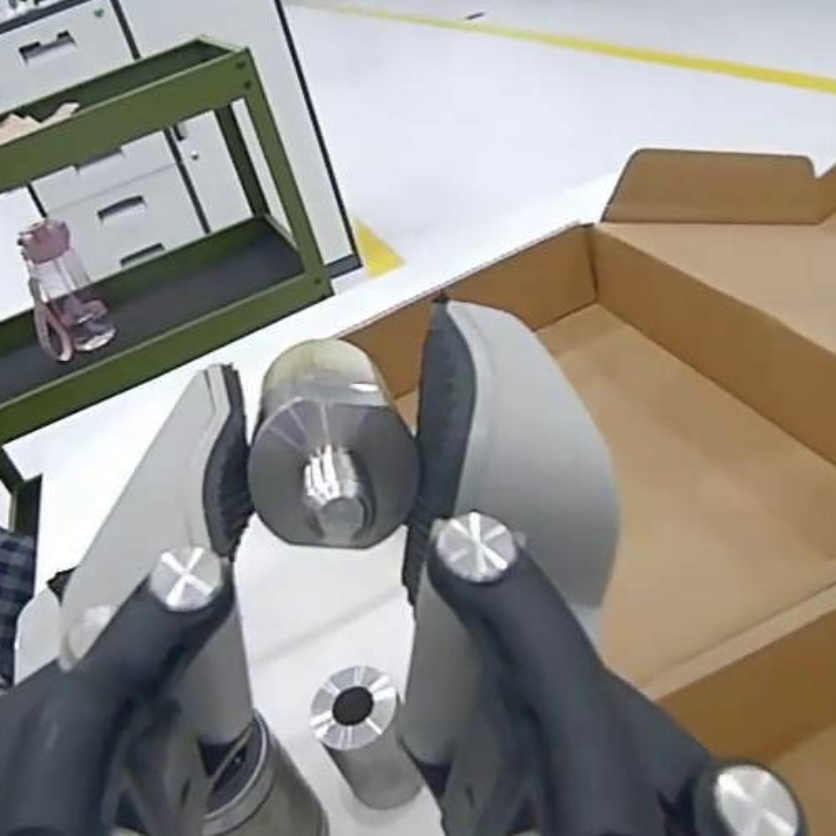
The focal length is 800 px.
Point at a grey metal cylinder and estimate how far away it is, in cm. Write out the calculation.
Position in the image: (354, 715)
Opposite edges: (344, 671), (381, 810)
Span in pixels = sqrt((381 - 344)**2 + (810 - 671)**2) = 144 px
Actual span ~ 6.0 cm
Distance = focal length * actual span / span in pixels = 800 * 6.0 / 144 = 33.3 cm
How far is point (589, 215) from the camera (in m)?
0.696
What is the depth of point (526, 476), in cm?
10.2
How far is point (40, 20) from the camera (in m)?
1.817
